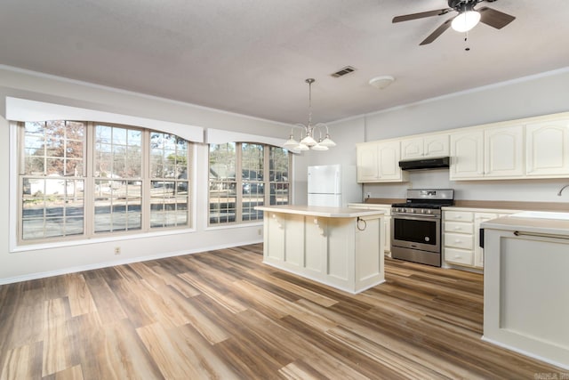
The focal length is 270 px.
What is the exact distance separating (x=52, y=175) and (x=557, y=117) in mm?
6498

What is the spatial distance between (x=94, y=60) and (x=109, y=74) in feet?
1.25

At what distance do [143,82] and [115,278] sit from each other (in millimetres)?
2678

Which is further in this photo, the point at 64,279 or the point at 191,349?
the point at 64,279

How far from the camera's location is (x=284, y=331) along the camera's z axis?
2236 mm

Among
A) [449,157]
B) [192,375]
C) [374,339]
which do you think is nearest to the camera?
[192,375]

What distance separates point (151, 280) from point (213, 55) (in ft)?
9.24

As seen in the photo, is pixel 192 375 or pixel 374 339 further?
pixel 374 339

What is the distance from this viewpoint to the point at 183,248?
4840mm

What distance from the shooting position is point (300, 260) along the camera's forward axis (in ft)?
12.0

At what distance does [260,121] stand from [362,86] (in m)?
2.56

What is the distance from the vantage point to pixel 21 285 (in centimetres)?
331

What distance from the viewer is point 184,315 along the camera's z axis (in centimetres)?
252

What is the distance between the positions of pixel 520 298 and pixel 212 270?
132 inches

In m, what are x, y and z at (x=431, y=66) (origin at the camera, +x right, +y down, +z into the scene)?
(1.80, -1.51, 3.35)

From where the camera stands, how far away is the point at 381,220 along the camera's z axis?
343cm

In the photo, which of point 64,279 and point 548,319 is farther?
point 64,279

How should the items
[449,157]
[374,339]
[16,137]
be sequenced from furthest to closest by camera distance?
[449,157]
[16,137]
[374,339]

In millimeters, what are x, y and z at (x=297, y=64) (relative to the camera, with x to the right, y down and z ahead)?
(154, -1500, 3275)

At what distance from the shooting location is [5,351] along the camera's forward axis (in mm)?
1948

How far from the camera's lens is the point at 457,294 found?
3.01 metres

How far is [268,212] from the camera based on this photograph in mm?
4219

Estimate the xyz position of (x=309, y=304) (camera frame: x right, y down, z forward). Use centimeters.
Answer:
(25, 115, 274)
